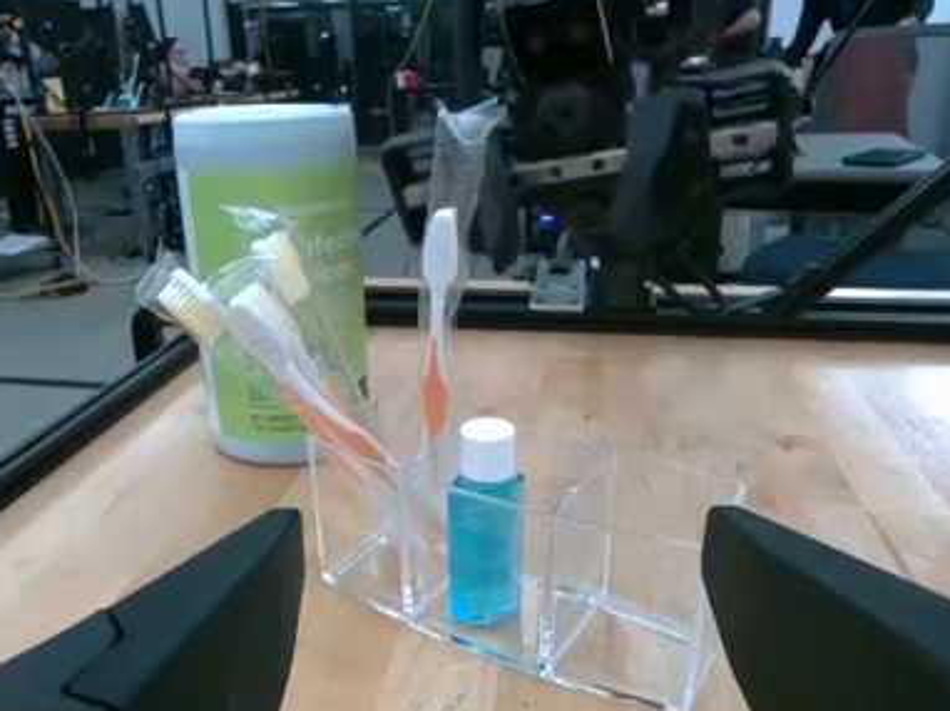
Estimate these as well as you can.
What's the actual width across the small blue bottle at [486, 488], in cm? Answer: Approximately 3.0cm.
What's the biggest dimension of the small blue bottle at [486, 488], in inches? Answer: Approximately 3.5in.
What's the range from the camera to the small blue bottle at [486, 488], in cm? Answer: Approximately 32.1cm.
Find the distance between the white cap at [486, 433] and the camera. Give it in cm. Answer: Approximately 32.6cm.
